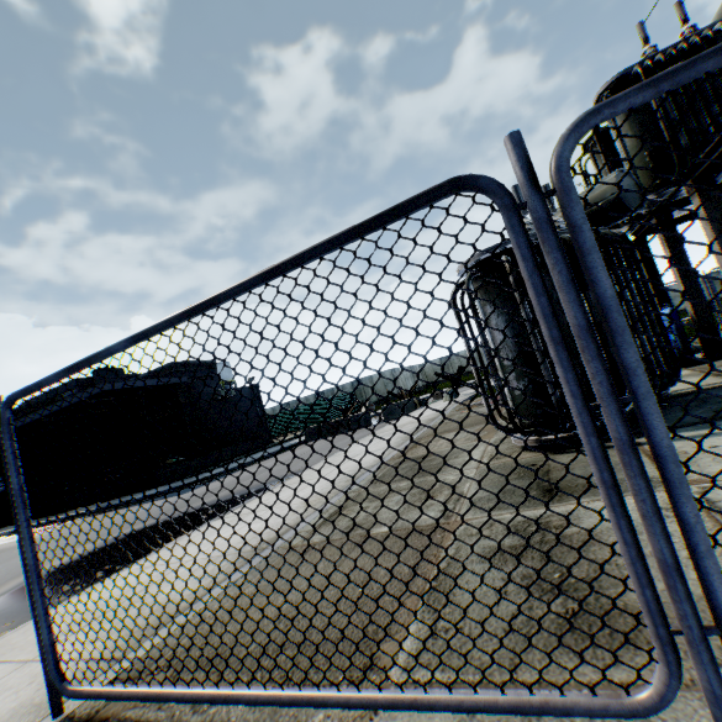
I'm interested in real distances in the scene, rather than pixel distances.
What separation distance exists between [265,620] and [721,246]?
29.2 ft

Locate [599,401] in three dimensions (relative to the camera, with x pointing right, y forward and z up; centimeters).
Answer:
(84, 138, -14)

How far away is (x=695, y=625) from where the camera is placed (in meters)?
1.28

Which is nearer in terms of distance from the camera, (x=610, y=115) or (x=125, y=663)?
(x=610, y=115)

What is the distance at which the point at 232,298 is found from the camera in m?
2.02

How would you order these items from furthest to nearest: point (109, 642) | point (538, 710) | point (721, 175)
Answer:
1. point (721, 175)
2. point (109, 642)
3. point (538, 710)

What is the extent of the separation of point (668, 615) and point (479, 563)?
4.11 feet

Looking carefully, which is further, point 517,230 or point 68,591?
point 68,591

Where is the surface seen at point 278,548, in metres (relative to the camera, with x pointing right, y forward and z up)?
(-0.99, 4.82, -2.25)

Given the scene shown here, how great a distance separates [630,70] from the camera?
844cm

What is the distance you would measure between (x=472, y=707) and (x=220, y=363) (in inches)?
2424

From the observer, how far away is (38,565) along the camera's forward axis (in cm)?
277

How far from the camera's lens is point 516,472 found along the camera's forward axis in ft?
16.3

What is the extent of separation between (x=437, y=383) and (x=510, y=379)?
154ft

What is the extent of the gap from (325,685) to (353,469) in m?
6.45

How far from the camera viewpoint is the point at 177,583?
4674 mm

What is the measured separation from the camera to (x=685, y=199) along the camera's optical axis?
346 inches

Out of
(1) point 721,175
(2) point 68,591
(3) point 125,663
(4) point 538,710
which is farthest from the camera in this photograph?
(1) point 721,175

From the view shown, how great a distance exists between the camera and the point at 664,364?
5525 millimetres

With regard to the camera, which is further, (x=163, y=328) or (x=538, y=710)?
(x=163, y=328)

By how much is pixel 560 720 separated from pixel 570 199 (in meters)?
2.01

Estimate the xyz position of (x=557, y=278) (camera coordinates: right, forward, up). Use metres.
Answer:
(0.71, 1.41, 0.30)

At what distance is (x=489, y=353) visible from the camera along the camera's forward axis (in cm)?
558
